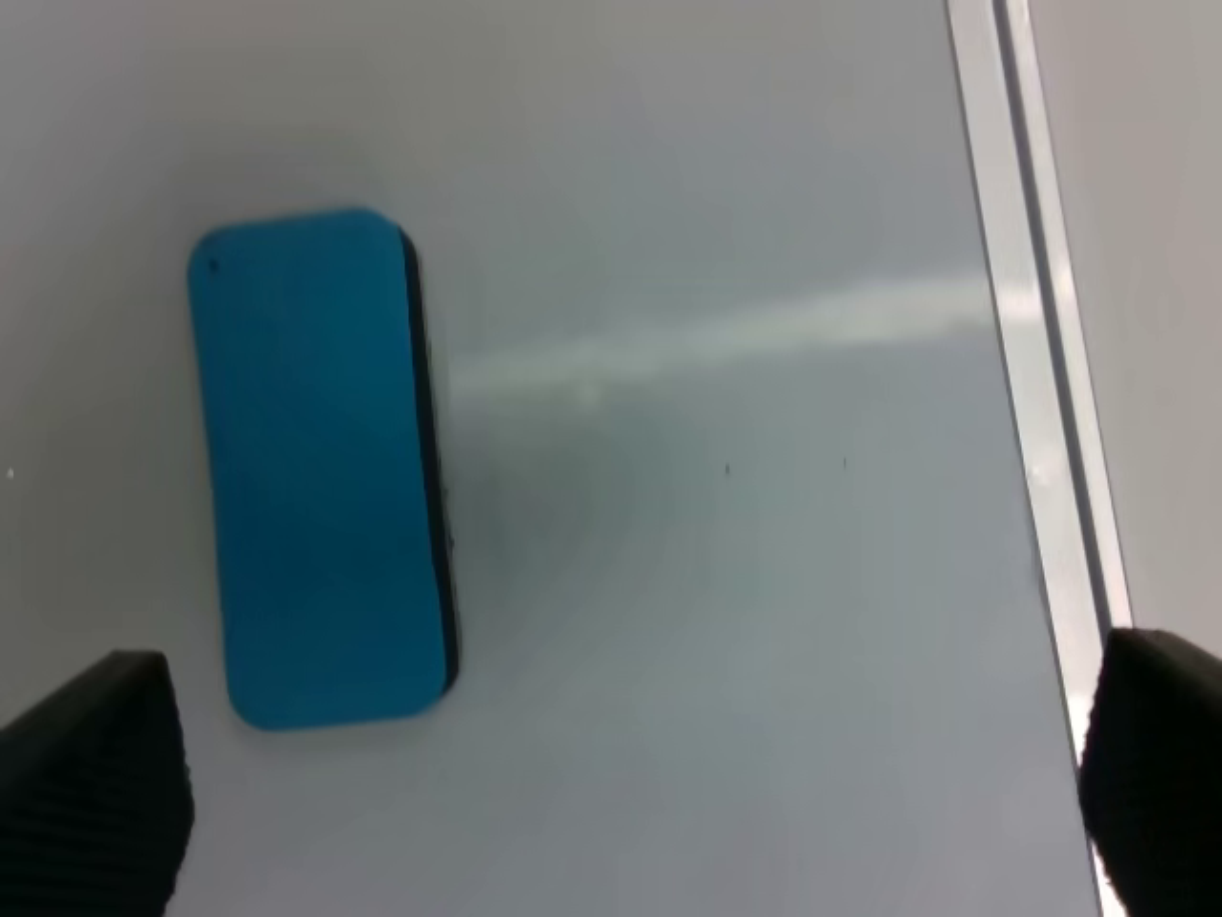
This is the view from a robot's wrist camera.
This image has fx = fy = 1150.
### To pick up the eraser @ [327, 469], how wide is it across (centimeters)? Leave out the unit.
5.2

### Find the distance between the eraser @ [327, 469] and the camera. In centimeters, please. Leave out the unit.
25.8

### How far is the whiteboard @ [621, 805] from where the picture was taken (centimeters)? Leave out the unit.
25.1

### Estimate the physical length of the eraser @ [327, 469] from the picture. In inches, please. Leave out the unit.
4.4

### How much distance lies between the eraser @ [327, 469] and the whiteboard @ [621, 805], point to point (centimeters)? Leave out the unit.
9.8

